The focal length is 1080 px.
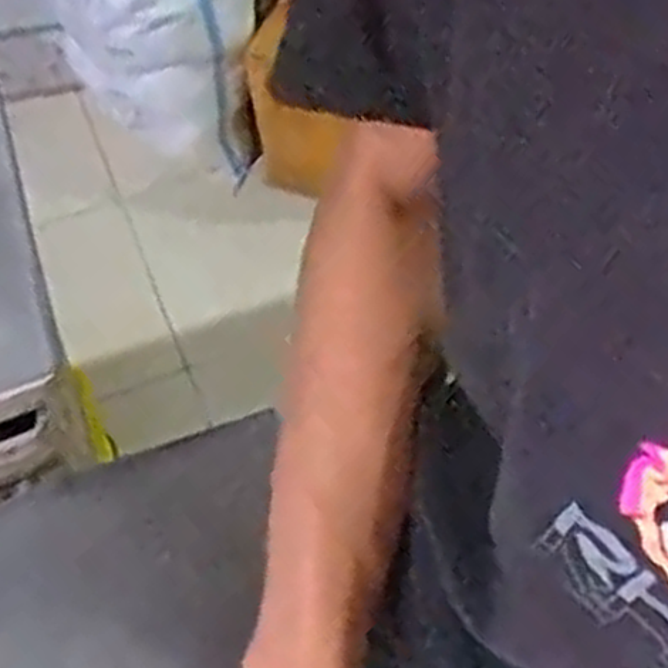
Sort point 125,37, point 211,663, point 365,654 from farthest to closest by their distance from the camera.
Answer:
1. point 125,37
2. point 211,663
3. point 365,654

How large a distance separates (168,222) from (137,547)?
4.394 feet

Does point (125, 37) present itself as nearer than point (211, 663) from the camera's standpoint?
No

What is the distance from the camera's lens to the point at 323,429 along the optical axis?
46.8cm

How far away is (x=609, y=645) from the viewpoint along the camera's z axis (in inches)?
11.57

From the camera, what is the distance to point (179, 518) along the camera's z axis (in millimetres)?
615

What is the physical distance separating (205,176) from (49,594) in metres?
1.409

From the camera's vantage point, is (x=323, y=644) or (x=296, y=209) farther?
(x=296, y=209)

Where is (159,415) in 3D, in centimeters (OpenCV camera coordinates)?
(-28.6, 13.2, 178.1)

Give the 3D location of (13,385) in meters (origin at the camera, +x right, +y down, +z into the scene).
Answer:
(-0.171, 0.027, 0.575)

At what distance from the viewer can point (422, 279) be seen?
0.454 meters

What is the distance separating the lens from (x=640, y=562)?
26.5 cm

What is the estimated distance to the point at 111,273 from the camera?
1.923 m

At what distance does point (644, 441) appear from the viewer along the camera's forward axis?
0.242 m

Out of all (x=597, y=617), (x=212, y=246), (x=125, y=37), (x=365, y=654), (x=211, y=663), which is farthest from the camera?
(x=212, y=246)

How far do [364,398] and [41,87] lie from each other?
1.891 meters

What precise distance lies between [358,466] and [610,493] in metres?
0.208

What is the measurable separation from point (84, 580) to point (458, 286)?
0.384 meters

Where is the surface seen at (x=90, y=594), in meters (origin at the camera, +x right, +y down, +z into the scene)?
(-0.133, 0.141, 0.600)

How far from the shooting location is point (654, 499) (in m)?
0.247

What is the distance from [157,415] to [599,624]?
1526 mm

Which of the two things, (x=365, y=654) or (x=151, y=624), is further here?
(x=151, y=624)

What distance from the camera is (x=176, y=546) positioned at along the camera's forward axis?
1.984 feet
